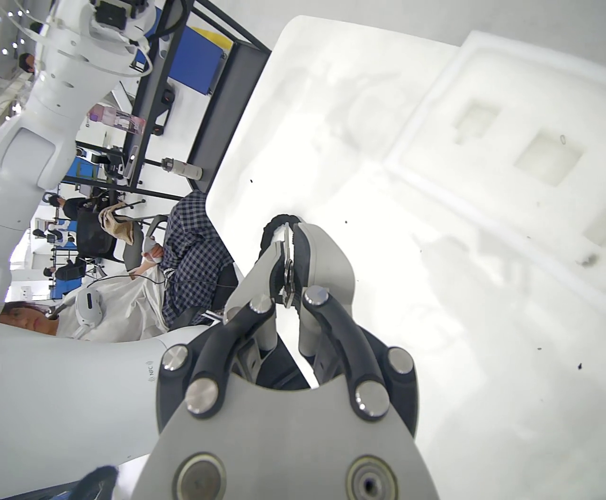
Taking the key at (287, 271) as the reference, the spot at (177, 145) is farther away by two thousand four hundred thirty-five millimetres.
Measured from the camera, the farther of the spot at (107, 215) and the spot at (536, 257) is the spot at (107, 215).
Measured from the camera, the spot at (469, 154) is two hundred seventy-three millimetres away.
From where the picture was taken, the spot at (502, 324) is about two hundred sixty-nine millimetres away.
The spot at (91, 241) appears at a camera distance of two thousand one hundred four millimetres.
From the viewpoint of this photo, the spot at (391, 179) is three hundred sixty-nine millimetres away.
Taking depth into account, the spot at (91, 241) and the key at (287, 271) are two thousand seven hundred ninety-one millimetres apart.
